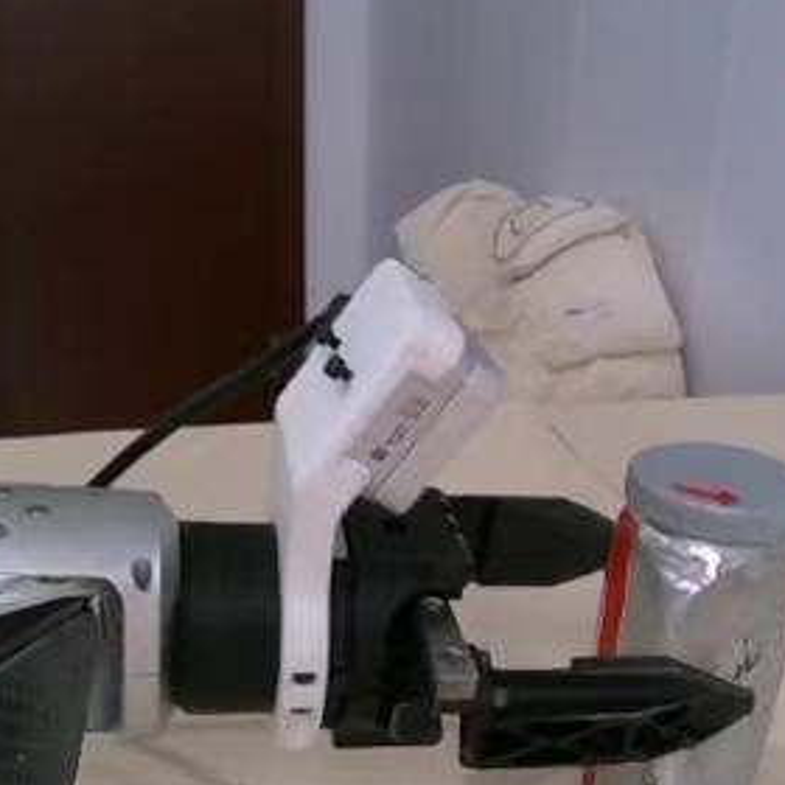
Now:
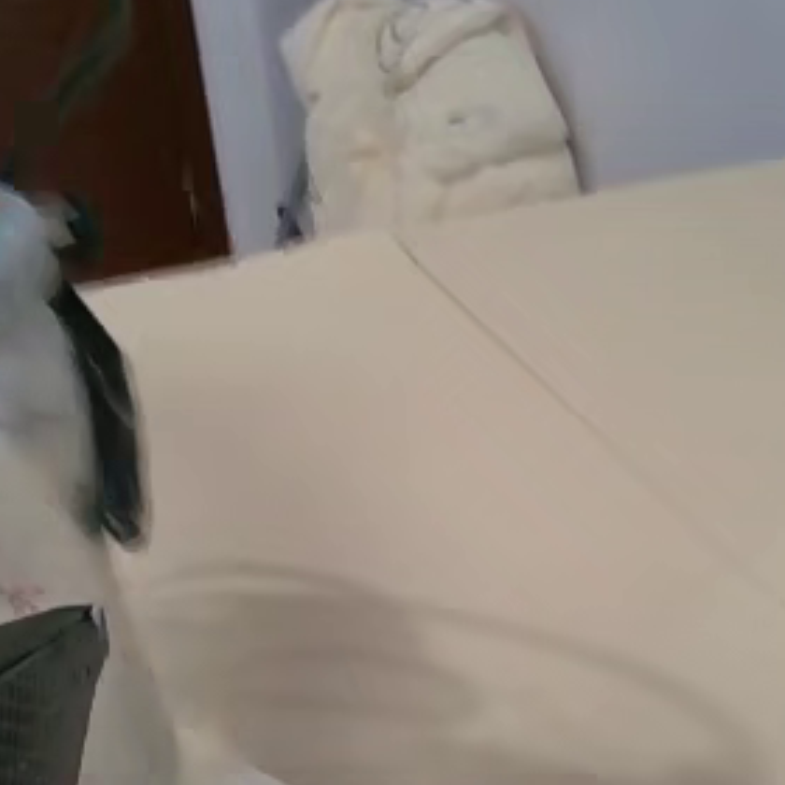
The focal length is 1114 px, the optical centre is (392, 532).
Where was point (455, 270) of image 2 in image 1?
[593, 460]
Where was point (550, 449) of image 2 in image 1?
hidden
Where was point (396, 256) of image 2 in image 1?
[529, 438]
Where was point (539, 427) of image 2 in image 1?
hidden
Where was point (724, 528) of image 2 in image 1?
out of view
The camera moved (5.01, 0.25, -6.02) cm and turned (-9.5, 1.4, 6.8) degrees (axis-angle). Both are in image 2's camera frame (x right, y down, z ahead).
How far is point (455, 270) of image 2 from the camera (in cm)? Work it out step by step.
In image 1: (593, 460)
Lens distortion: small
With the camera's turn undone = (593, 460) rotated by (9.5, -1.4, -6.8) degrees = (549, 249)
Disparity in x = 549 - 455 = 94 px
Pixels from centre = 549 - 392 = 157 px
Depth = (focal length * move right - pixels from centre * move ahead) / disparity = (1114 * 5.01 - 157 * (-6.02)) / 94 = (5581.14 - (-945.14)) / 94 = 6526.28 / 94 = 69.4 cm
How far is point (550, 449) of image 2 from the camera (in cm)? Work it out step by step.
In image 1: hidden, so can't triangulate
Estimated depth ~ 49.7 cm
